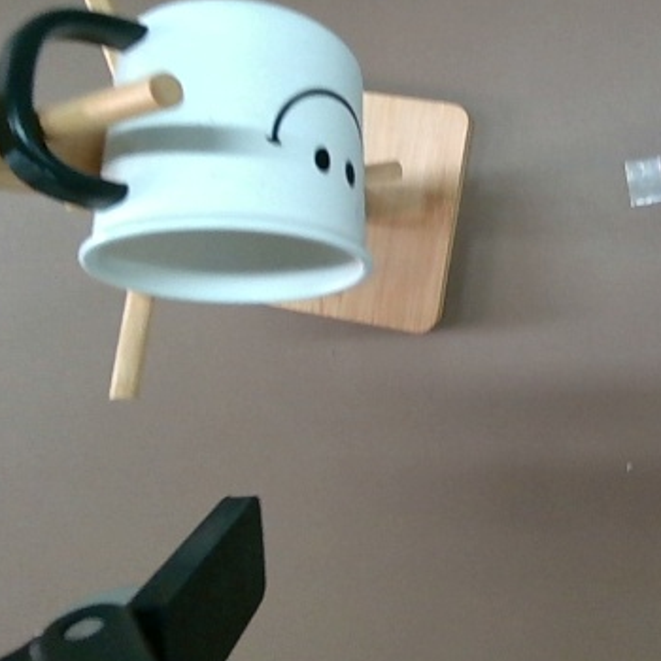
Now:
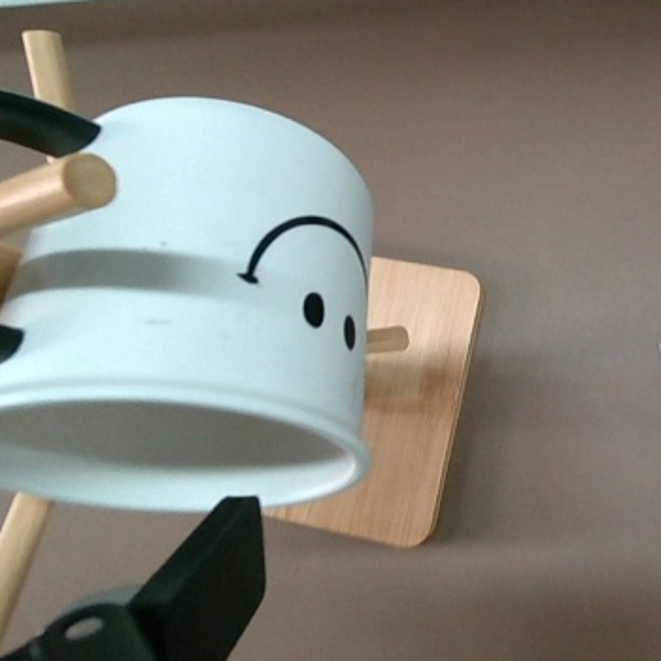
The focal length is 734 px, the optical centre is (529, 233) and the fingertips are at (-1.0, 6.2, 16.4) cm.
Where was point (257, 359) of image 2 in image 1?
[286, 197]
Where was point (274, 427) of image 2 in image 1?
[303, 244]
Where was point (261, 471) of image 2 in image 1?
[297, 273]
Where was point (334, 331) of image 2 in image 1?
[338, 174]
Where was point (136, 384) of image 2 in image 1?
[206, 218]
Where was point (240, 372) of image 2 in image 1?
[275, 207]
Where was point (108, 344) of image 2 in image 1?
[185, 191]
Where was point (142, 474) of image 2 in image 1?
[216, 277]
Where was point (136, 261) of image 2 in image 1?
[194, 133]
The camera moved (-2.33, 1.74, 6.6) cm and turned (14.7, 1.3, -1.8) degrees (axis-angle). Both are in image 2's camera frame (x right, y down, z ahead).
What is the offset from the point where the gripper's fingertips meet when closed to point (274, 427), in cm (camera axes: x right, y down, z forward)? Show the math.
Same point in image 1: (303, 244)
Lens distortion: small
With the camera's turn undone = (303, 244) rotated by (-14.7, -1.3, 1.8) degrees = (273, 430)
Disparity in y = 430 - 427 = 3 px, too small to triangulate
Depth: about 21.3 cm
Right of the camera = (x - centre x) * depth / focal length = (274 - 529) * 21.3 / 734 = -7.4 cm
Down from the camera = (y - centre y) * depth / focal length = (427 - 233) * 21.3 / 734 = 5.6 cm
Offset = (right, down, depth) - fingertips = (-7.4, 5.6, 21.3) - (-1.0, 6.2, 16.4) = (-6.4, -0.6, 4.9) cm
Is that point where the fingertips would close? no
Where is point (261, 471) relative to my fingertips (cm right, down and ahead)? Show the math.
Same point in image 1: (297, 273)
Lens distortion: small
With the camera's turn undone = (297, 273) rotated by (-14.7, -1.3, 1.8) degrees = (263, 462)
Disparity in y = 462 - 471 = -9 px, too small to triangulate
Depth: about 22.0 cm
Right of the camera = (x - centre x) * depth / focal length = (261 - 529) * 22.0 / 734 = -8.0 cm
Down from the camera = (y - centre y) * depth / focal length = (471 - 233) * 22.0 / 734 = 7.1 cm
Offset = (right, down, depth) - fingertips = (-8.0, 7.1, 22.0) - (-1.0, 6.2, 16.4) = (-7.0, 0.9, 5.6) cm
Is that point where the fingertips would close? no
